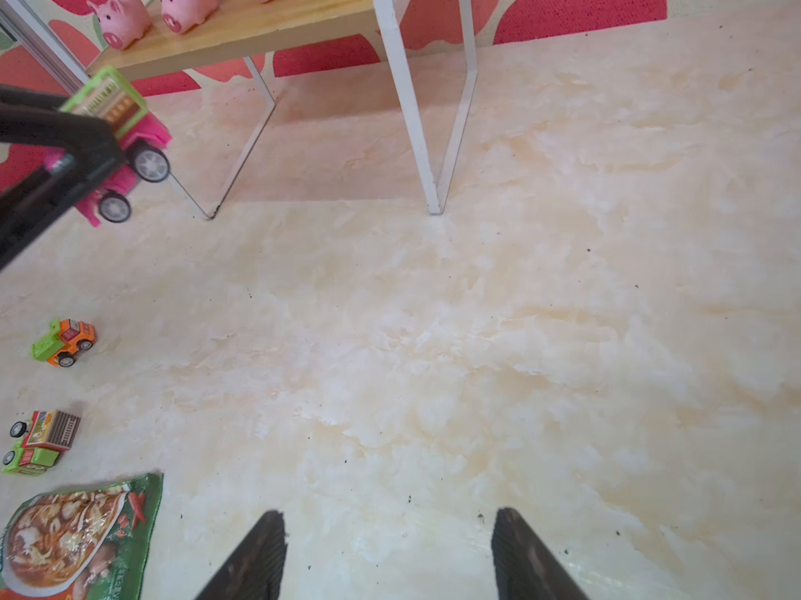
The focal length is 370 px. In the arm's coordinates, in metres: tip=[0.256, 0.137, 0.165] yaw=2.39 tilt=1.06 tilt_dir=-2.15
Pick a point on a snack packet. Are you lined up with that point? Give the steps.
Snack packet: at (55, 599)
Where the gripper would land, going straight down: (459, 550)
Error right in the picture ≈ -0.283 m
Error up in the picture ≈ -0.022 m
Picture right, in the arm's axes = (cos(yaw), sin(yaw)) = (cos(2.39), sin(2.39)) = (-0.731, 0.683)
Picture up, in the arm's axes = (-sin(yaw), cos(yaw)) = (-0.683, -0.731)
Move = error right · picture right + error up · picture up = -0.283 · (-0.731, 0.683) + (-0.022) · (-0.683, -0.731) = (0.222, -0.177) m
New position = tip + move = (0.256, 0.137) + (0.222, -0.177) = (0.478, -0.040) m
Length of the move = √(0.222² + (-0.177)²) = 0.284 m
Lined up (within 0.02 m)? 0.284 ≥ 0.02, so no
